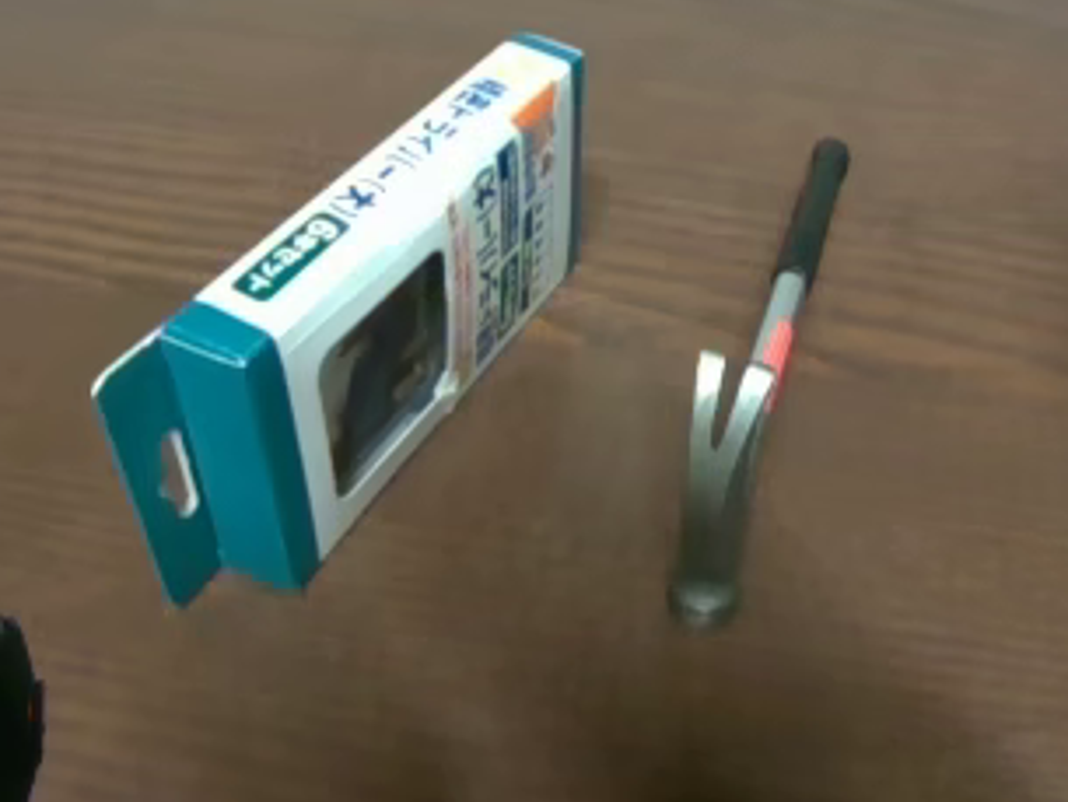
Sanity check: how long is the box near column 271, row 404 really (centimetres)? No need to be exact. 14 cm
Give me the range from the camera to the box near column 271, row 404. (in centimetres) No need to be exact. 22 cm
